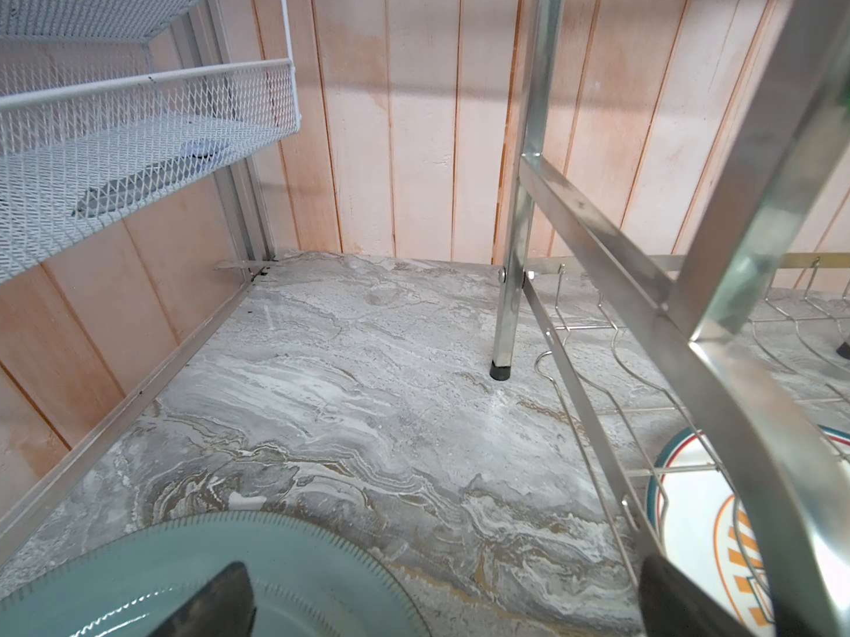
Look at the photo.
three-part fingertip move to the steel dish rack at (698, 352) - Right: 5.3 centimetres, up: 5.1 centimetres, forward: 1.1 centimetres.
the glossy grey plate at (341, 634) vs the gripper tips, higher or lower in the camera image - Lower.
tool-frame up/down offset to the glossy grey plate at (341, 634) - Down: 8.6 centimetres.
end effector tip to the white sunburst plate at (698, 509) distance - 19.8 centimetres.
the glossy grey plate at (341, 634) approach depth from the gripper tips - 3.5 centimetres.
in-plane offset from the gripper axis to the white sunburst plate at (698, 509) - Right: 14.5 centimetres, down: 8.9 centimetres.
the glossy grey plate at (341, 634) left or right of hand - Left.
